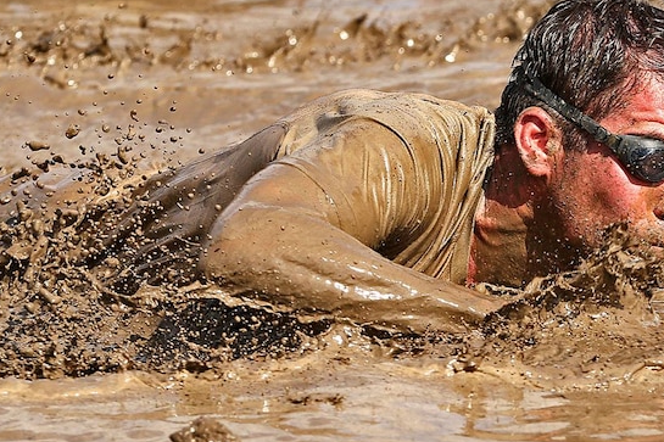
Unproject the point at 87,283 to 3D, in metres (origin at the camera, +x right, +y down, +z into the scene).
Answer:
(-0.69, 0.18, 9.88)

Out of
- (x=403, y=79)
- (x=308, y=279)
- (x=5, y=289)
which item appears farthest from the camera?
(x=403, y=79)

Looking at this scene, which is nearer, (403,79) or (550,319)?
(550,319)

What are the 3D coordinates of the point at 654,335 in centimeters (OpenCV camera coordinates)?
(86, 31, 936)

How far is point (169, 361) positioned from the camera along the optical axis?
8.83 meters

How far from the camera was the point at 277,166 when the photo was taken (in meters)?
9.06

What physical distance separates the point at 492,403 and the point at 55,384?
1.08 m

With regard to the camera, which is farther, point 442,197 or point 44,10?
point 44,10

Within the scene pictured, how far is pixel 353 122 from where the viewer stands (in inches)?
370

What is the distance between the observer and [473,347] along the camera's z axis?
886 cm

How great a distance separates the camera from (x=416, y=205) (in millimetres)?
9497

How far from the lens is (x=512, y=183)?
390 inches

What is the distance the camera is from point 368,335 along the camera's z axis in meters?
8.87

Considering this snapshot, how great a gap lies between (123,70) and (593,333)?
6.51 metres

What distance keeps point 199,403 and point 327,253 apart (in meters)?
0.67

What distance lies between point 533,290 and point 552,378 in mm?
731

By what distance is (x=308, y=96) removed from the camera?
48.8 ft

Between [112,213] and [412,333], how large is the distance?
5.74ft

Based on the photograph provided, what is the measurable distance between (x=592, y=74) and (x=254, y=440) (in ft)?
7.85

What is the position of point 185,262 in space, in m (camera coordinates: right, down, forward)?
(-0.40, 0.11, 9.50)

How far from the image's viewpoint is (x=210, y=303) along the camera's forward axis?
29.4 ft

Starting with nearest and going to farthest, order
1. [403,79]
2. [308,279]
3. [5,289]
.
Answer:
[308,279] → [5,289] → [403,79]

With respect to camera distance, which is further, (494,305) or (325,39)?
(325,39)
